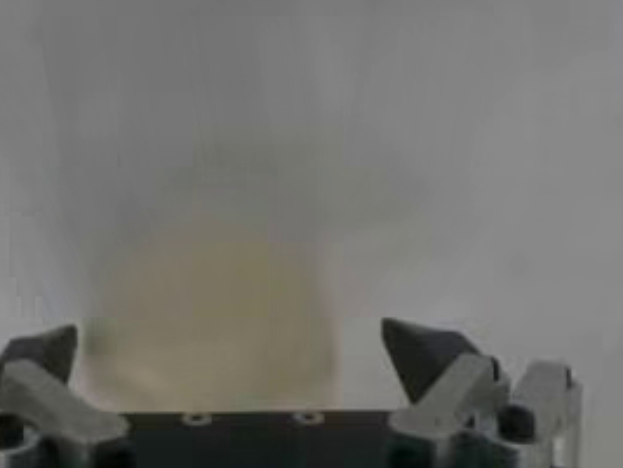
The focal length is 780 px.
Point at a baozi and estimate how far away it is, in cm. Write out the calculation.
Position in the image: (205, 292)
Edge pixels: (94, 306), (327, 313)
Size in pixels = √((327 − 94)² + (313 − 306)²) = 233 px
Real size ≈ 7.6 cm
Depth = focal length × real size / size in pixels = 780 × 7.6 / 233 = 25.4 cm
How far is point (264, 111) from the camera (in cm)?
24.4
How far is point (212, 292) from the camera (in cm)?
24.6
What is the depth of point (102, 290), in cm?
23.7
